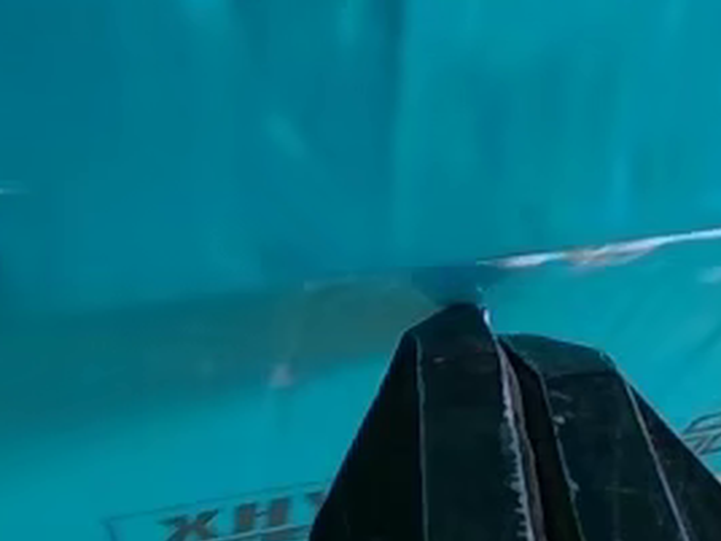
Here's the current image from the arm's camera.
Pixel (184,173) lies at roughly 0.076 meters from the camera.
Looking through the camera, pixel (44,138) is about 0.071 meters away.
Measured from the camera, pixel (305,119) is 0.078 meters away.
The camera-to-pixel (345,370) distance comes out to 0.107 meters.
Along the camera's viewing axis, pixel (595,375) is 0.088 meters out.
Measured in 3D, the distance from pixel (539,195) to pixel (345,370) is 0.029 meters.
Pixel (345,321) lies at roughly 0.097 meters from the camera.
